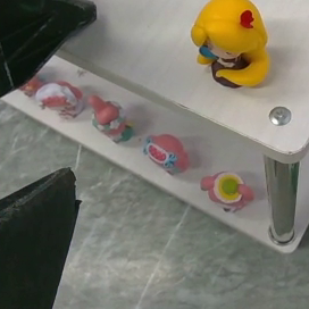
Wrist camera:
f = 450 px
Input: does the point at (96, 212) sit closer to the lens than the yellow toy at (228, 39) does
Output: no
Input: Estimate the distance between the camera and the point at (102, 52).
Output: 0.291 meters
Input: distance from camera to the point at (200, 279)?
Output: 0.561 meters
Input: Depth reading at the point at (208, 81)?
Output: 0.262 meters
Input: Need to know the nearer one: the point at (247, 90) or the point at (226, 252).
Output: the point at (247, 90)
Input: Report the depth value at the point at (111, 60).
Output: 0.286 meters
